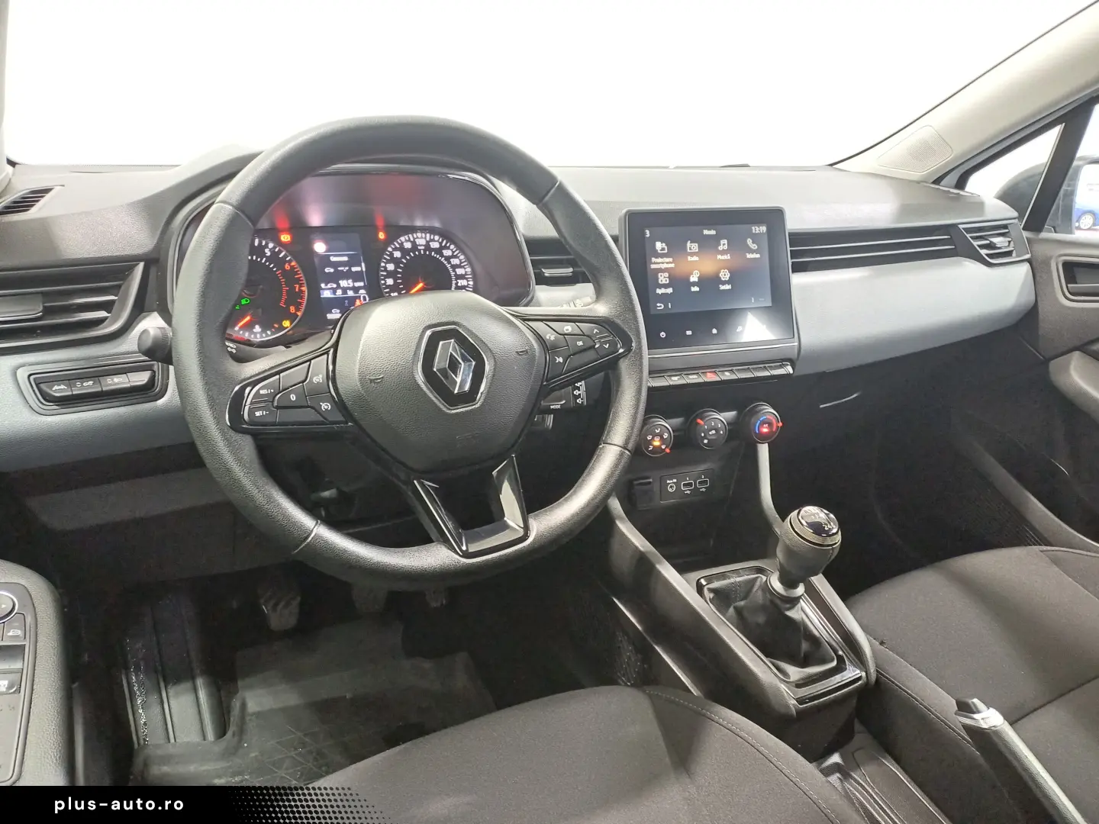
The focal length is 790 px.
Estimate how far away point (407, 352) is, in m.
0.58
